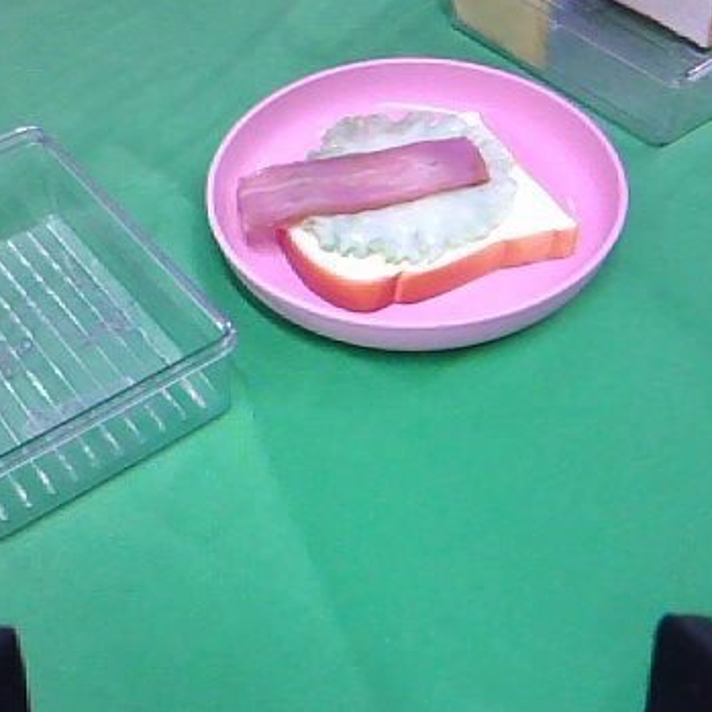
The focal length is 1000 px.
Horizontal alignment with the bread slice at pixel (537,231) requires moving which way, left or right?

right

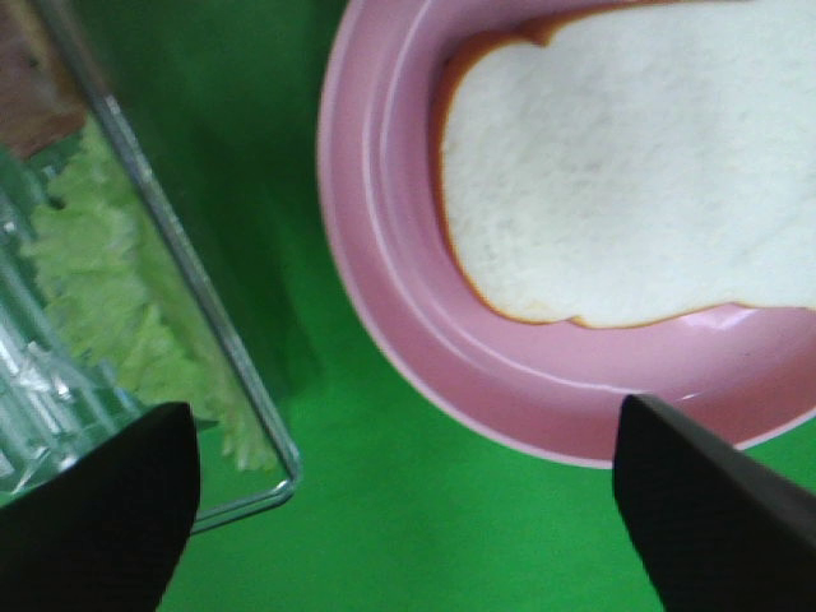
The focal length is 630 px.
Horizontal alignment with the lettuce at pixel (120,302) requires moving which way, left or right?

left

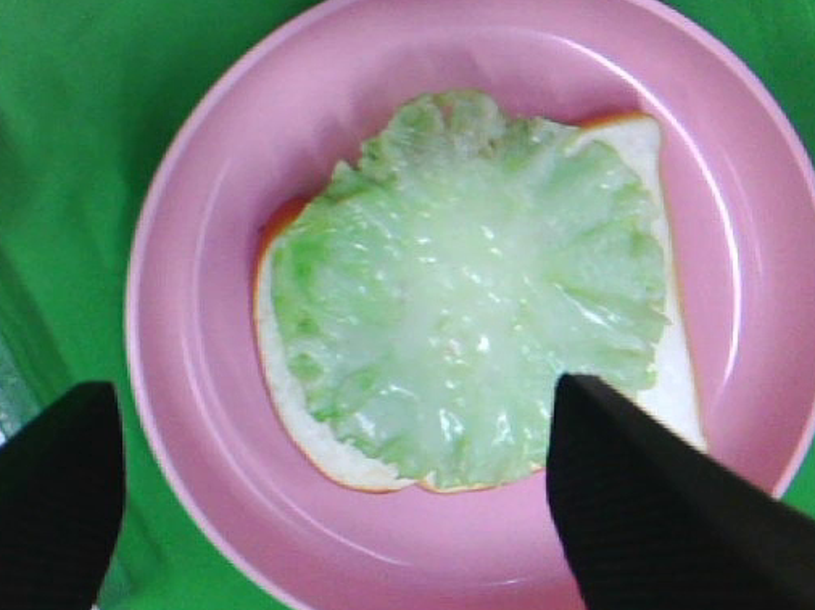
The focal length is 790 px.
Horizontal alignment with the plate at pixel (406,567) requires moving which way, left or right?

right

